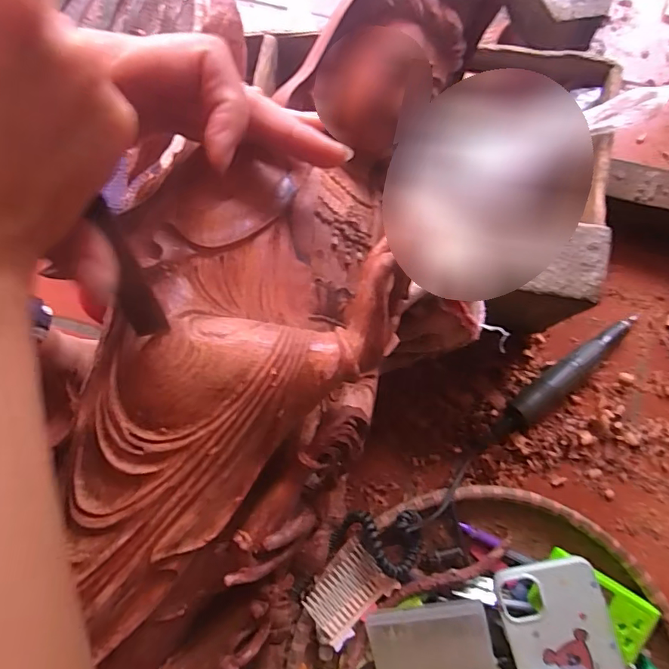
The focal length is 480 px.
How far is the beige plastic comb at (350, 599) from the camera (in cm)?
41.5
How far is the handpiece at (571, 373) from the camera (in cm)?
46.2
